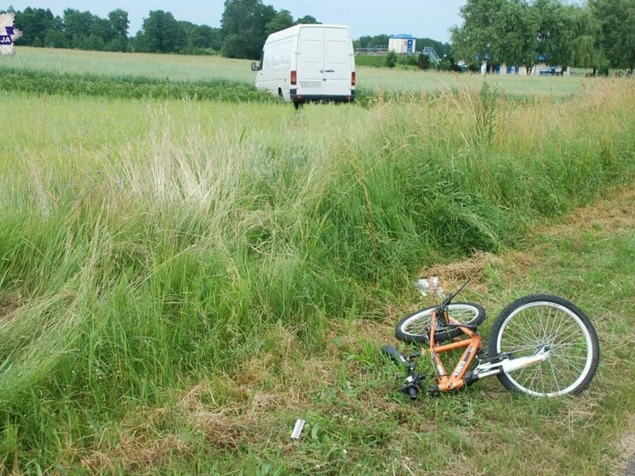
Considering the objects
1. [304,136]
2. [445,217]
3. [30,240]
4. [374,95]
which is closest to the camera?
[30,240]

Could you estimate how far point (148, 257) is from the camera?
4499 mm

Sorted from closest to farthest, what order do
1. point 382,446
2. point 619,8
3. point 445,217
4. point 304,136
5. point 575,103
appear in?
1. point 382,446
2. point 445,217
3. point 304,136
4. point 575,103
5. point 619,8

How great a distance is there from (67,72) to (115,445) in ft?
79.2

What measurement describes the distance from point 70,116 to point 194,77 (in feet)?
58.9

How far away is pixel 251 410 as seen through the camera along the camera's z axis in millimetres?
3359

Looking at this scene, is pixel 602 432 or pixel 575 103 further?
pixel 575 103

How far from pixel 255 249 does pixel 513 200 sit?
369cm

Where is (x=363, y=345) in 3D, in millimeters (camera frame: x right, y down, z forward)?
(327, 757, 4078)

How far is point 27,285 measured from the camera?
14.0ft

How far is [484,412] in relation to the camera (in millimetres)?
3354

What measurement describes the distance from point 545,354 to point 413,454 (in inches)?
45.5

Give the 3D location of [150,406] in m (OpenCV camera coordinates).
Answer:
(-0.97, 0.98, 3.35)

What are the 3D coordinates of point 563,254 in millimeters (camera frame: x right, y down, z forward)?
(2554, 170, 6013)

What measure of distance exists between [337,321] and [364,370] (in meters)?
0.72

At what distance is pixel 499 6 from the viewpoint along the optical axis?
66.6m

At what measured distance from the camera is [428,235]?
19.9ft

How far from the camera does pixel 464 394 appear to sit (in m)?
3.53

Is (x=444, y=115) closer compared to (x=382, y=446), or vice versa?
(x=382, y=446)

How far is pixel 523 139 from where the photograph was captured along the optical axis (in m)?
8.42

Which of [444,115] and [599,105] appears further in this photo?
[599,105]

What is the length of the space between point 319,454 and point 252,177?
3520 millimetres

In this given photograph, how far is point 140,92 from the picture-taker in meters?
17.6
